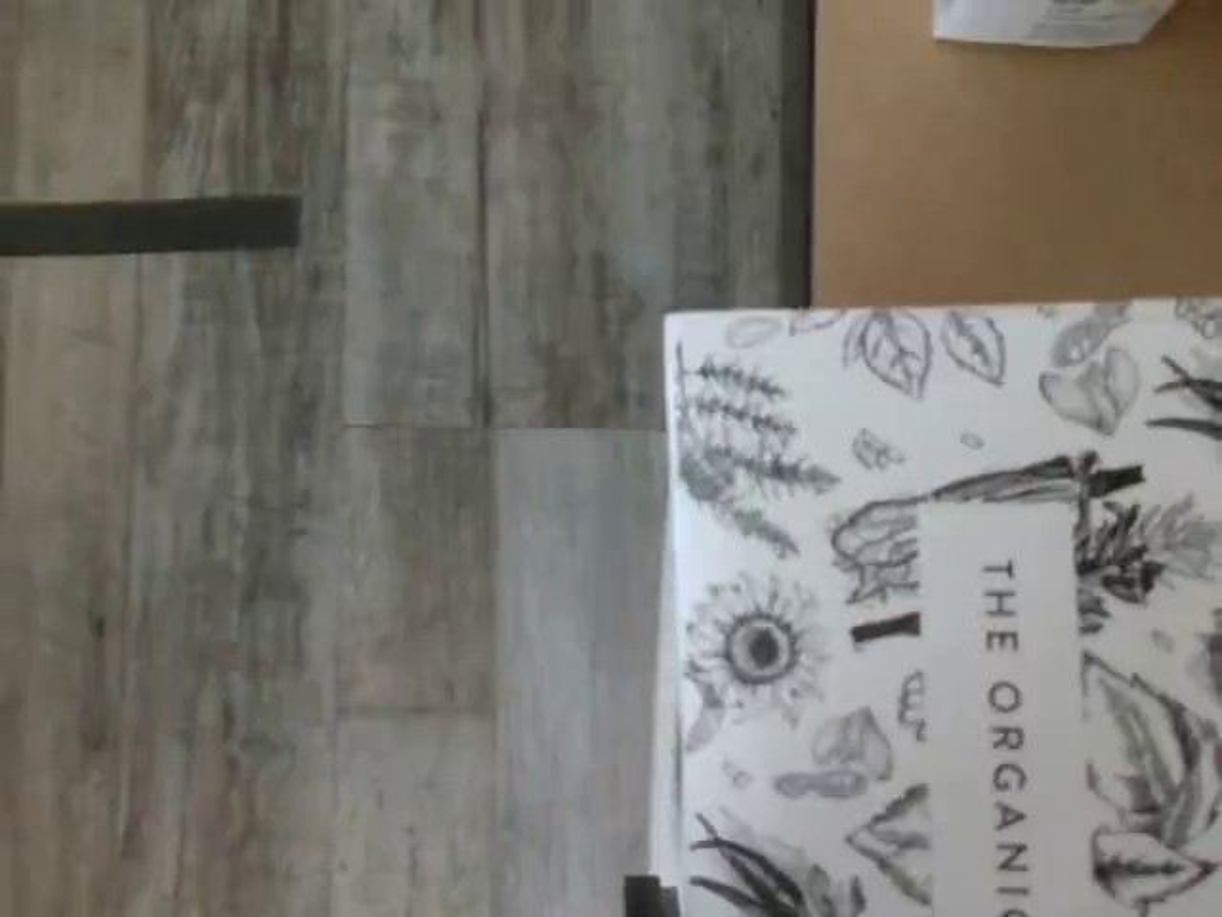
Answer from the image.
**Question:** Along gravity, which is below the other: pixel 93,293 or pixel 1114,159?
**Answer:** Pixel 93,293

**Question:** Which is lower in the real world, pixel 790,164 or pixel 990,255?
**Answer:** Pixel 790,164

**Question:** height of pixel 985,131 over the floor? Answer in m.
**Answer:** ~0.076 m

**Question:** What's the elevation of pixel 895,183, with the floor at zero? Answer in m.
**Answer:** ~0.075 m

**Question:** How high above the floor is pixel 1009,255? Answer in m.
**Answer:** ~0.076 m

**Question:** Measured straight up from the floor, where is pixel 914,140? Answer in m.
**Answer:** ~0.075 m

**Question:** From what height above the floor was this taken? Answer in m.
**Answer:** ~0.392 m

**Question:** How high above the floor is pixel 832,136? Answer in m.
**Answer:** ~0.074 m

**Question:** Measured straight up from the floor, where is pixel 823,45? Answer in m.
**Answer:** ~0.073 m

